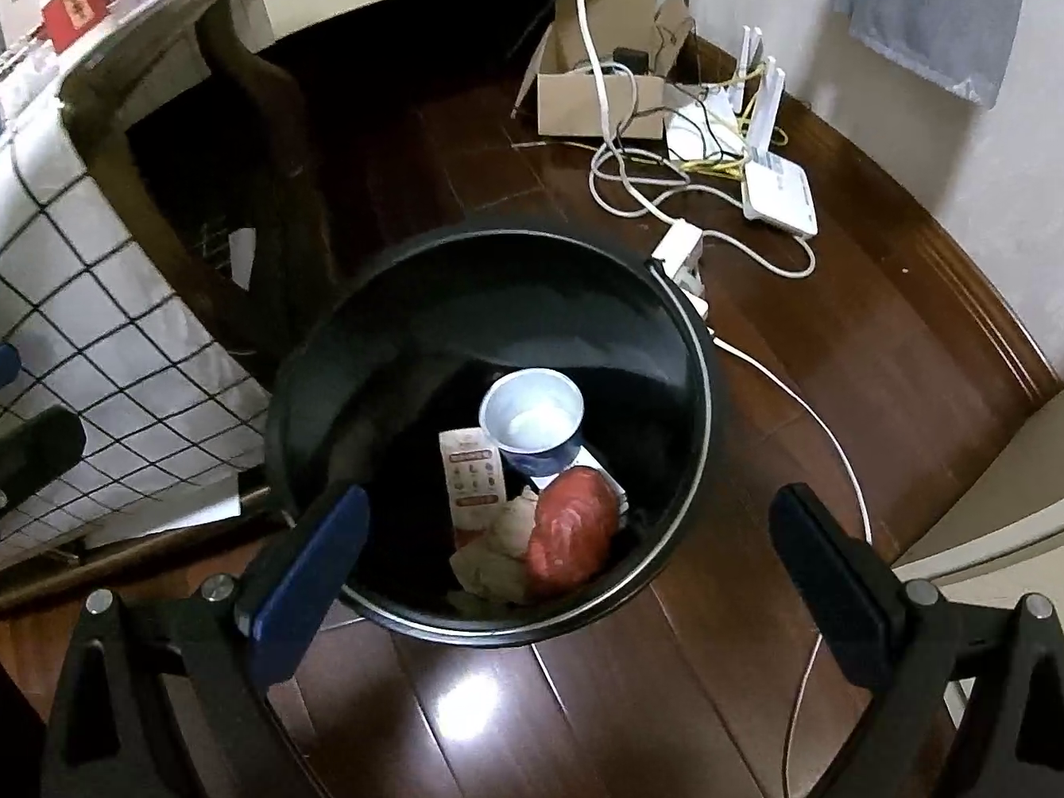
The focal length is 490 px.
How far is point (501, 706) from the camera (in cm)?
34.0
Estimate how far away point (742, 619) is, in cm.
37.3
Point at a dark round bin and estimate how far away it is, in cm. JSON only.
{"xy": [453, 310], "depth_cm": 34.9}
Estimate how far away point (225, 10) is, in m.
0.383
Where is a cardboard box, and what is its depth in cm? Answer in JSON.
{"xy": [621, 13], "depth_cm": 77.1}
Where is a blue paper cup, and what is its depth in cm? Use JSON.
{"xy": [532, 411], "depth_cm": 42.8}
